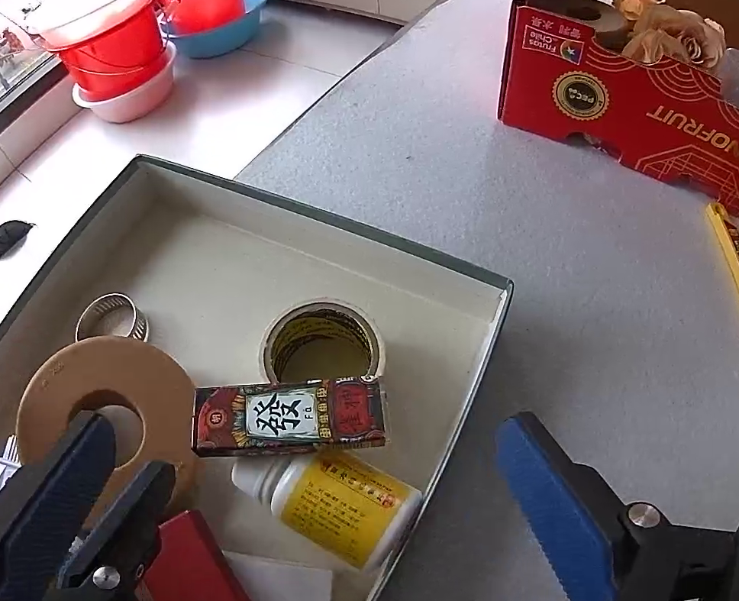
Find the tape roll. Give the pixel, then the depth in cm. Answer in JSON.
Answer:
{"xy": [322, 343], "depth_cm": 20.2}

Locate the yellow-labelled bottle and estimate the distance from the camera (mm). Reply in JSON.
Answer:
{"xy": [347, 503], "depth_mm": 141}

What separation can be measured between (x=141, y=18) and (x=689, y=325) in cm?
123.9

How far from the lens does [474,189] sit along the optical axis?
25.3 centimetres

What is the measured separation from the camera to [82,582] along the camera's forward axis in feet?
0.271

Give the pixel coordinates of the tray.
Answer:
[485,347]

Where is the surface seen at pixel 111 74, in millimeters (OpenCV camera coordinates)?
(-647, -583, 975)

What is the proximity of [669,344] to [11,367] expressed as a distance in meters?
0.332

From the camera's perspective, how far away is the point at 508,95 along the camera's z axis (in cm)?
25.8

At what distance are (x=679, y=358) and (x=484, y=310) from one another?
11.1 cm

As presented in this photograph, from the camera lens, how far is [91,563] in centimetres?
8.7

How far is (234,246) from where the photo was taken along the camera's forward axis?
23.1 cm

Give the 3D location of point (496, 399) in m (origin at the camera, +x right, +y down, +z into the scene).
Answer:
(0.056, 0.043, 0.197)

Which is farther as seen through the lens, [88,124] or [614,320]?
[88,124]

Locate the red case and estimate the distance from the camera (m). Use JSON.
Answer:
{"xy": [210, 599], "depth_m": 0.135}

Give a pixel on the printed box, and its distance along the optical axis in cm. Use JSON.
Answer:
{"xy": [290, 419], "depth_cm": 14.8}

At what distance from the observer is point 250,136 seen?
1050 mm

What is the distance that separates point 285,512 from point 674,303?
21.5cm

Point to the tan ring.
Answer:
(72, 377)

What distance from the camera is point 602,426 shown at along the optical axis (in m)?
0.188

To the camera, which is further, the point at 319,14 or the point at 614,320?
the point at 319,14

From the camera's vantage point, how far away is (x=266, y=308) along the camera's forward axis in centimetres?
21.4

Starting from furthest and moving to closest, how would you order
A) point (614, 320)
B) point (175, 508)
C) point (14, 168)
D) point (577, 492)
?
point (14, 168) → point (614, 320) → point (175, 508) → point (577, 492)
